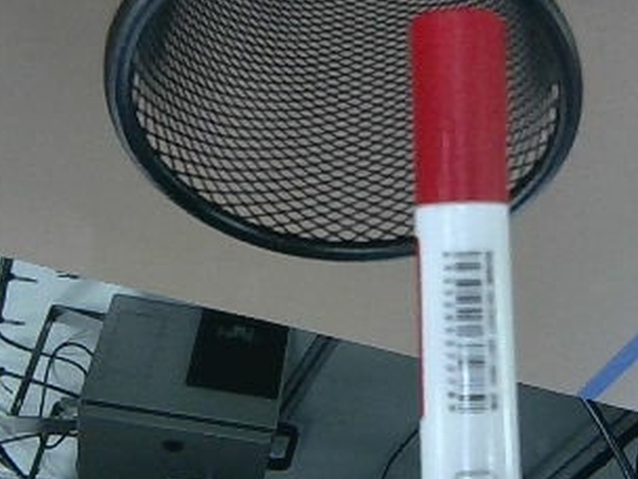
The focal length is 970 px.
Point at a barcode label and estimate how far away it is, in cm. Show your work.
Position in the image: (469, 269)
Endpoints: (467, 253), (473, 412)
Span in pixels = sqrt((473 - 467)^2 + (412 - 253)^2) = 159 px
Actual span ≈ 2.3 cm
Depth = focal length * actual span / span in pixels = 970 * 2.3 / 159 = 14.0 cm
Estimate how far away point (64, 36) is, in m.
0.309
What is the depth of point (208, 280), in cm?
39.4
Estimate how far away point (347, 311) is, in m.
0.408
